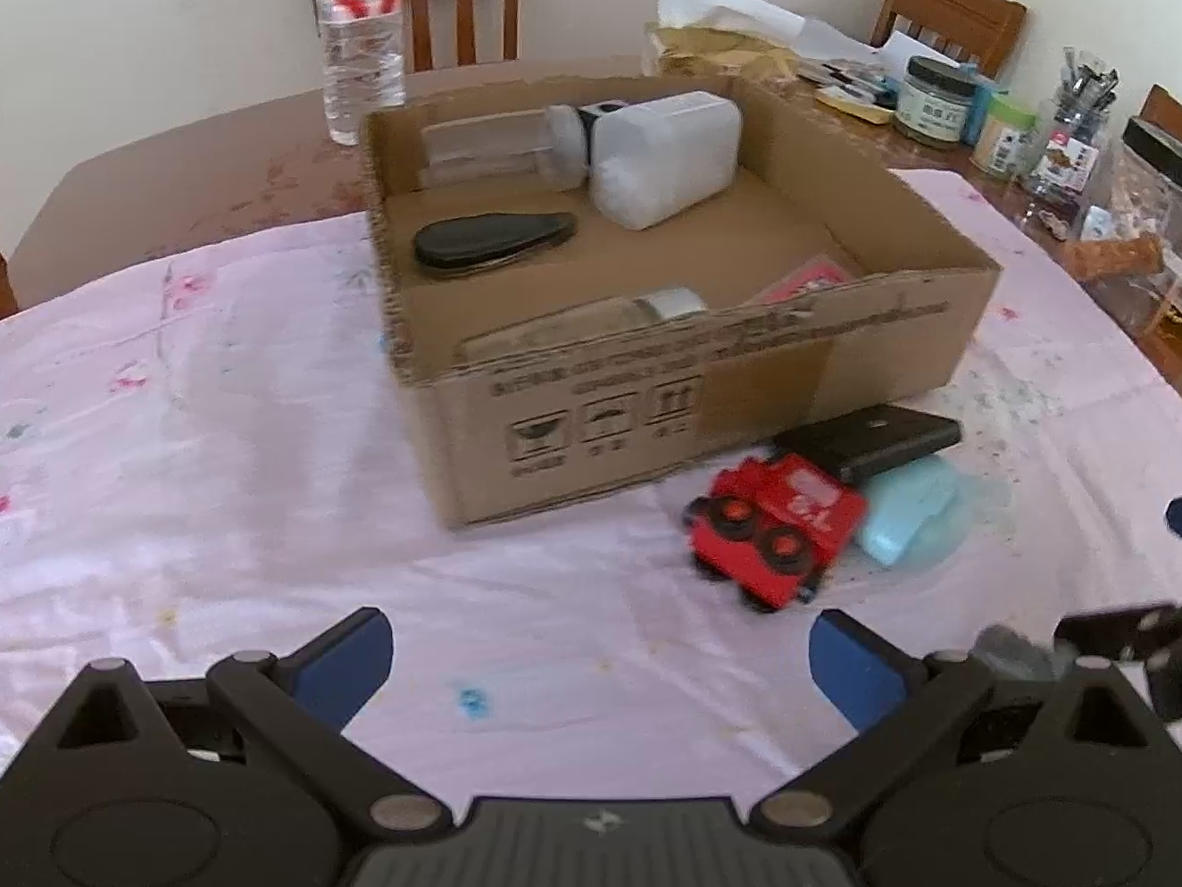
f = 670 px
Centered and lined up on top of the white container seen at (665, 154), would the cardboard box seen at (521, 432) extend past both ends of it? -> Yes.
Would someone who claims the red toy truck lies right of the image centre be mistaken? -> No.
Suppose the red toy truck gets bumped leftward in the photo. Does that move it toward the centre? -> Yes.
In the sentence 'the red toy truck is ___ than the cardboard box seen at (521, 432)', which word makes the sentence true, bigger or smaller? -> Smaller.
